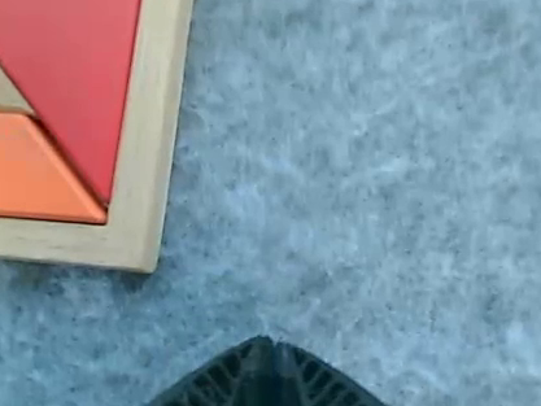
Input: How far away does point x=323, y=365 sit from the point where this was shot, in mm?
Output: It's about 112 millimeters away.
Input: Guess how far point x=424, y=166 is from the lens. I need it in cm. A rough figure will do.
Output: About 14 centimeters from the camera.
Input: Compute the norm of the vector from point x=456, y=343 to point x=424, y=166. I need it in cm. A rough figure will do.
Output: I'd say 4 centimeters.
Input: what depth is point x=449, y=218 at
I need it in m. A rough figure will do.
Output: 0.13 meters.
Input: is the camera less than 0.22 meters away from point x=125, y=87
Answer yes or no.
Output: Yes.
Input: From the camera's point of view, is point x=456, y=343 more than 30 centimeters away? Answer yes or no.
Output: No.
